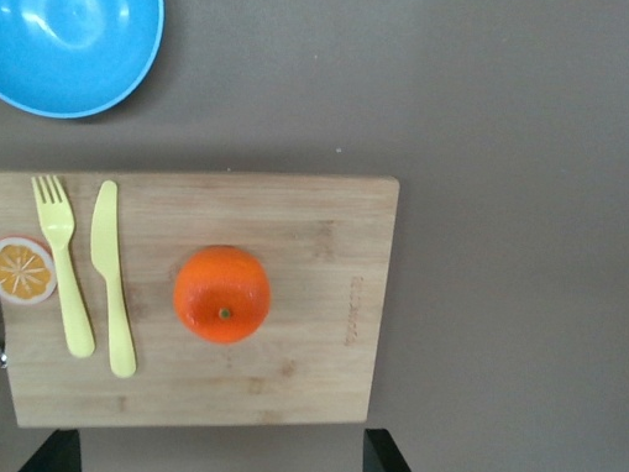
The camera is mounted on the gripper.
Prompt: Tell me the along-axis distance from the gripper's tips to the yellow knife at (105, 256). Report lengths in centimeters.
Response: approximately 22.6 cm

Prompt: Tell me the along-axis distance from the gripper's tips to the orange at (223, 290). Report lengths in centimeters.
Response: approximately 18.8 cm

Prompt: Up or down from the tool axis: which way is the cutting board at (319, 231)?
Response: up

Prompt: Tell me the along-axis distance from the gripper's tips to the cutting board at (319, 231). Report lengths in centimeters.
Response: approximately 23.6 cm

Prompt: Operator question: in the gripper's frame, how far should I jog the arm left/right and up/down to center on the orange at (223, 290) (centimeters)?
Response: left by 1.2 cm and up by 2.2 cm

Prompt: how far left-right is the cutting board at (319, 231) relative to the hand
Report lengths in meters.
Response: right by 0.064 m

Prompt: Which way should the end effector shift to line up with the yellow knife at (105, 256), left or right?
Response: left

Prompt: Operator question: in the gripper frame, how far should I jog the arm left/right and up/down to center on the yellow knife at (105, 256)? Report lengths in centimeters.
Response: left by 10.9 cm and up by 4.5 cm

